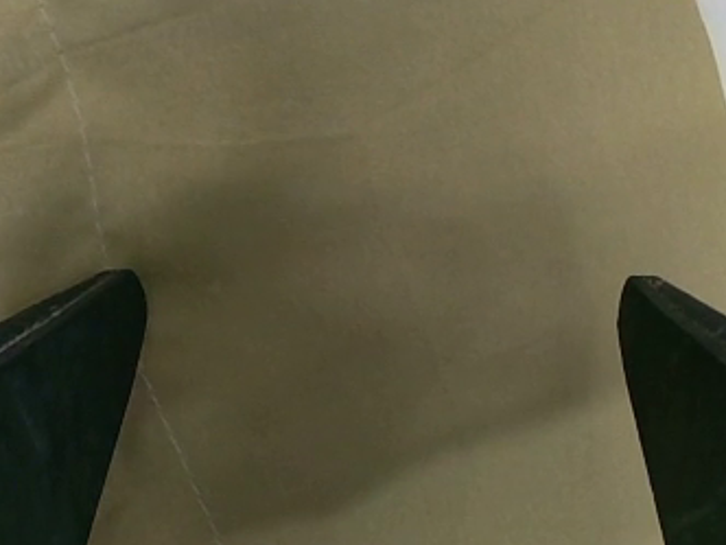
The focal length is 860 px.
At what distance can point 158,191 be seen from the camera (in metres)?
0.14

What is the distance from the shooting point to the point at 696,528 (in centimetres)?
11.2

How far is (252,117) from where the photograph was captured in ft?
0.48

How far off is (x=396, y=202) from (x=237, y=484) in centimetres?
5.8

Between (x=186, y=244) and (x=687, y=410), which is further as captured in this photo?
(x=186, y=244)

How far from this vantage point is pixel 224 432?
0.15 m

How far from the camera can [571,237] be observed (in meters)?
0.17

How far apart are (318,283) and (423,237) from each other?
0.02 meters

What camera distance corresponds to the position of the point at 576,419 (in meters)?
0.17

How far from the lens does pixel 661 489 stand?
126 mm

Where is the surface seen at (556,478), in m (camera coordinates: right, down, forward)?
(0.039, 0.041, 0.174)

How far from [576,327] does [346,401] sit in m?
0.05

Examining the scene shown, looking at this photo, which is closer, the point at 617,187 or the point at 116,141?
the point at 116,141

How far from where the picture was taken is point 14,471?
0.356 feet

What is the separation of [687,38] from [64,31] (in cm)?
11.7

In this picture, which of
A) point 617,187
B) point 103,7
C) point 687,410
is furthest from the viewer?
point 617,187

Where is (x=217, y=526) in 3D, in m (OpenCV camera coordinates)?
(-0.025, 0.044, 0.157)

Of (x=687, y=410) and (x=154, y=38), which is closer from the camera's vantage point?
(x=687, y=410)

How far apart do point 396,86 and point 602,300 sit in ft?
0.20

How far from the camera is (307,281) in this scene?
15.3 cm

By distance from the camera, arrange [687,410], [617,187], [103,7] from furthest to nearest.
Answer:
[617,187], [103,7], [687,410]

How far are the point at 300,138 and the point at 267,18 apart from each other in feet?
0.07

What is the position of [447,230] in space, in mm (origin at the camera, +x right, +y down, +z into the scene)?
(16, -8, 159)
